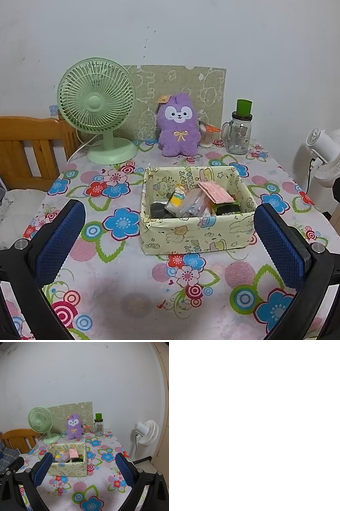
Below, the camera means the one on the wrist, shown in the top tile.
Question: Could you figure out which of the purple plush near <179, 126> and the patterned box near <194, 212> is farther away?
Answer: The purple plush

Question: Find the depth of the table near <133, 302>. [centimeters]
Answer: 23.8 cm

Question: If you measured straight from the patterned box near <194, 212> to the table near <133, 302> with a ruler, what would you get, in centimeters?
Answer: 18.4 cm

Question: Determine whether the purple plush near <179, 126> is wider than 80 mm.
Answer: Yep

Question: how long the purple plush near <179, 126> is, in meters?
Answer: 0.213 m

